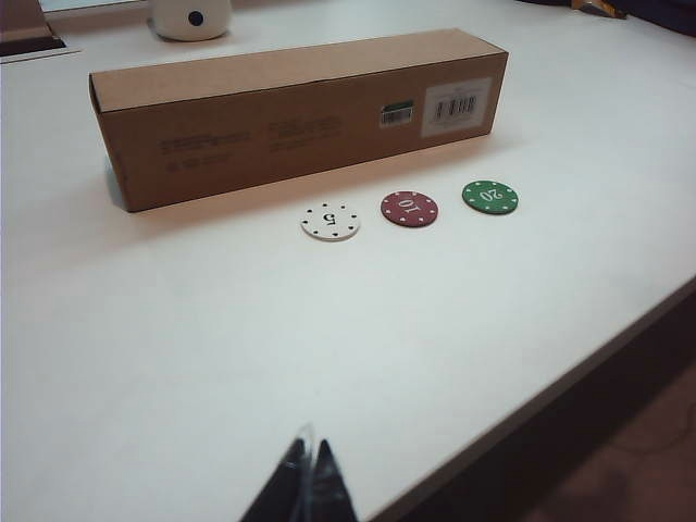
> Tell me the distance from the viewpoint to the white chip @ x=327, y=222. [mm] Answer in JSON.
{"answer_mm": 314}
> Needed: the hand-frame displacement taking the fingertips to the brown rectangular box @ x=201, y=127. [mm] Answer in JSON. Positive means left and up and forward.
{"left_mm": 88, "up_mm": 5, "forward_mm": 238}
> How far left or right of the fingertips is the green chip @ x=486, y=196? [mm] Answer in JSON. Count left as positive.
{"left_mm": -97}
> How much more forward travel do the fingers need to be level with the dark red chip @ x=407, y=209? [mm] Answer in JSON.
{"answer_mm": 239}
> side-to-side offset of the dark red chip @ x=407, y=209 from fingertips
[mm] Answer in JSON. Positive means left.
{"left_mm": -40}
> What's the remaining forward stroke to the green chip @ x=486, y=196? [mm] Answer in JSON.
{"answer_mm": 260}
